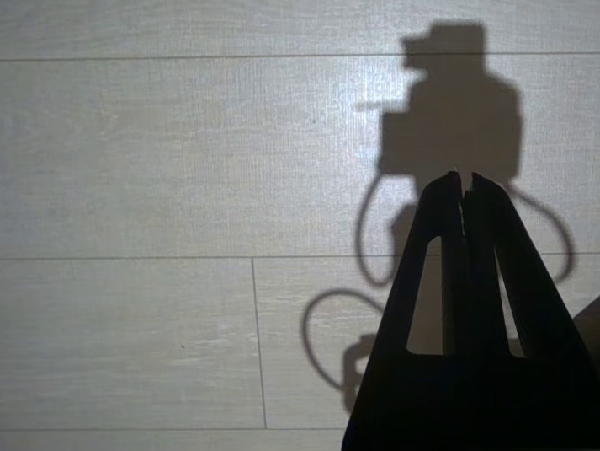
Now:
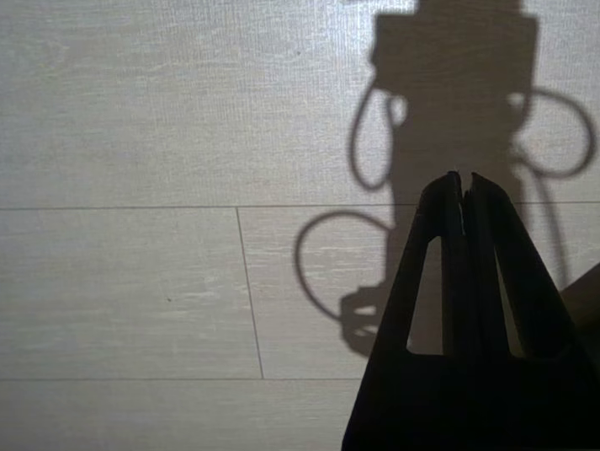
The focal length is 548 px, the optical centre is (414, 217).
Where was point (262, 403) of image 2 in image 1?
out of view
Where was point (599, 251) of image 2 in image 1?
[581, 300]
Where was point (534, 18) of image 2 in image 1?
[515, 93]
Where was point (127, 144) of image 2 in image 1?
[159, 200]
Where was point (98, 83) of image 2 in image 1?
[140, 146]
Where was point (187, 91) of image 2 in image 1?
[216, 153]
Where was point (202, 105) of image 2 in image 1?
[228, 166]
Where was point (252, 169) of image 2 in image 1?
[268, 223]
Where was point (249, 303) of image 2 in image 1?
[257, 350]
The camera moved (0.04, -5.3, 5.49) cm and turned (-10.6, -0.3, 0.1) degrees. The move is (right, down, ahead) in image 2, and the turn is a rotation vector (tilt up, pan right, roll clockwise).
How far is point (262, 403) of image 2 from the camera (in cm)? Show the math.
Same point in image 1: out of view, so can't triangulate
Estimated depth ~ 59.4 cm
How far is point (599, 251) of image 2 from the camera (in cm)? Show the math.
Same point in image 1: (581, 300)
Lens distortion: small
Without the rotation = (581, 300) rotated by (10.6, 0.3, -0.1) degrees = (582, 198)
Disparity in y = 198 - 251 = -53 px
Pixels from centre = 198 - 217 = -19 px
Depth = (focal length * move down - pixels from centre * move ahead) / disparity = (548 * (-5.3) - (-19) * 5.49) / (-53) = (-2904.4 - (-104.31)) / (-53) = -2800.09 / (-53) = 52.8 cm
